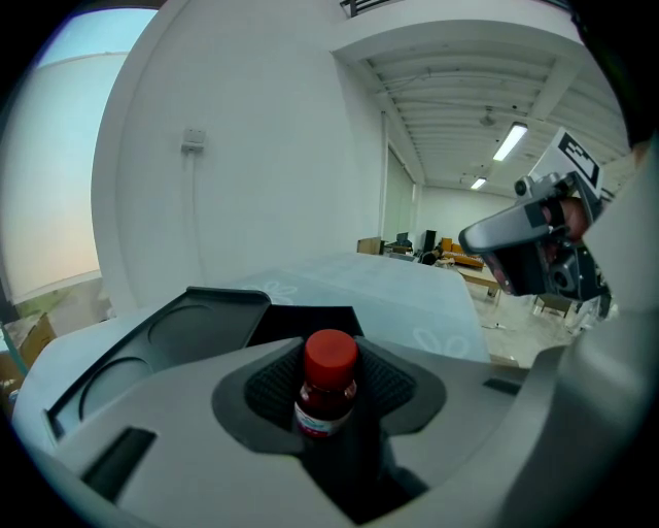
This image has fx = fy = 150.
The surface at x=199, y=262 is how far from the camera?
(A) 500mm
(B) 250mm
(A) 500mm
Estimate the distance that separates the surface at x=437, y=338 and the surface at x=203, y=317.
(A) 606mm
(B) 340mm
(B) 340mm
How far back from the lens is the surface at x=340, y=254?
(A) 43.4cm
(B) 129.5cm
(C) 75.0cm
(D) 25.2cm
(C) 75.0cm
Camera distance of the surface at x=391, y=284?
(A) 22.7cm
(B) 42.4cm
(B) 42.4cm
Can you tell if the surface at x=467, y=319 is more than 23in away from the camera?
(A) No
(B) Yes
(A) No
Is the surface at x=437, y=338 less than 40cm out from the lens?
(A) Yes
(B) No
(A) Yes
